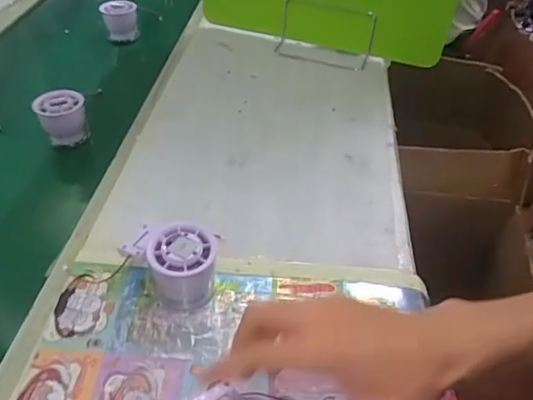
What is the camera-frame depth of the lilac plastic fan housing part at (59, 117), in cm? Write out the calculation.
Edges: (31, 108), (85, 108)
Real size parallel to the image plane ≈ 6.8 cm
Size in the image = 85 − 31 = 54 px
Focal length ≈ 510 px
Distance = focal length × real size / size in the image = 510 × 6.8 / 54 = 64.2 cm
